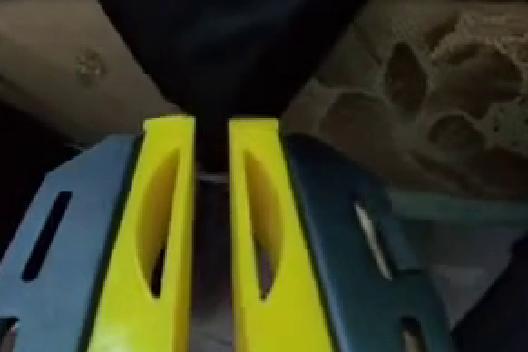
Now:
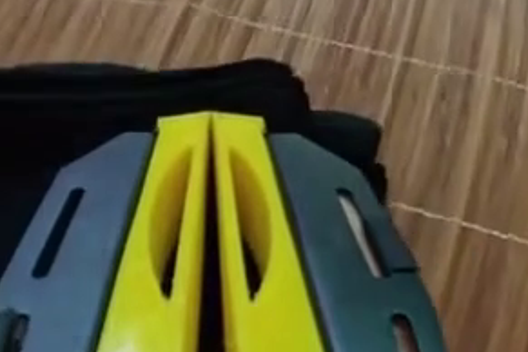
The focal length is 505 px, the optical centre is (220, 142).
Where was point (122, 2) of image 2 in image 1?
out of view
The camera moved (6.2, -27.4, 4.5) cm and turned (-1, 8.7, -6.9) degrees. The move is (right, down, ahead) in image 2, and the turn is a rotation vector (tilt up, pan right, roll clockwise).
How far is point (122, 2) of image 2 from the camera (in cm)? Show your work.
In image 1: out of view, so can't triangulate
Depth ≈ 25.3 cm
